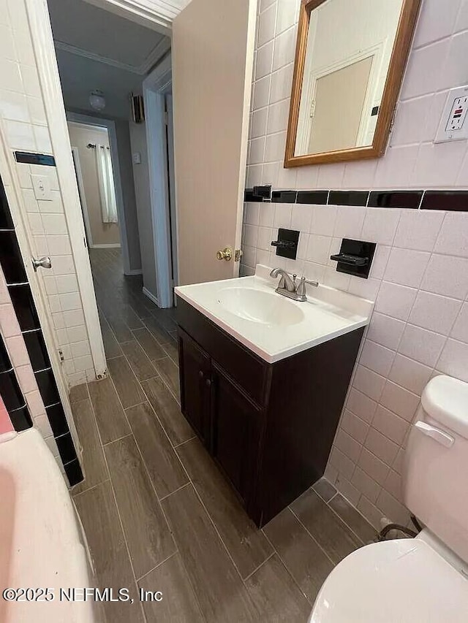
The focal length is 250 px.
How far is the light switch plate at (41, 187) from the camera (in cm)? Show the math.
Opposite edges: (39, 175), (44, 200)
Physical size ≈ 13.2 cm
Size in pixels = √((44 - 39)² + (200 - 175)²) = 25 px
Depth = focal length · physical size / size in pixels = 250 · 13.2 / 25 = 132.0 cm
